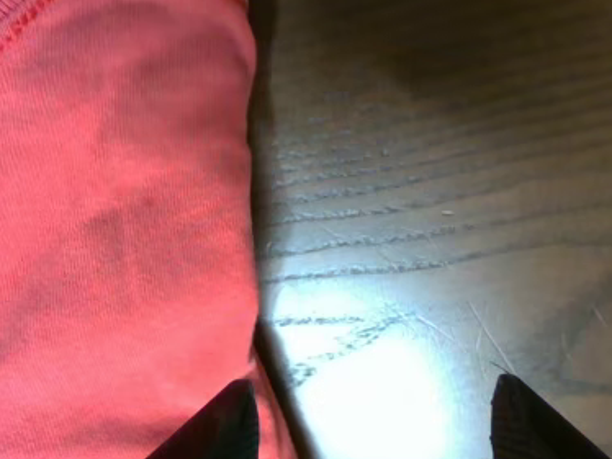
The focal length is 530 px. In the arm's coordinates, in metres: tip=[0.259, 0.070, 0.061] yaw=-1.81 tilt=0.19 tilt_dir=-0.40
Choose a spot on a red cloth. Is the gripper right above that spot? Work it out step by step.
Red cloth: at (54, 280)
Where the gripper would land: (365, 280)
Offset right in the image: about -0.092 m
Offset up in the image: about 0.003 m
Image right, in the arm's axes = (cos(yaw), sin(yaw)) = (cos(-1.81), sin(-1.81)) = (-0.237, -0.972)
Image up, in the arm's axes = (-sin(yaw), cos(yaw)) = (0.972, -0.237)
Move = offset right * image right + offset up * image up = -0.092 * (-0.237, -0.972) + 0.003 * (0.972, -0.237) = (0.025, 0.089) m
Goal = tip + move = (0.259, 0.070) + (0.025, 0.089) = (0.284, 0.159) m
Distance to move = sqrt(0.025^2 + 0.089^2) = 0.092 m
Lined up (within 0.02 m)? 0.092 >= 0.02, so no
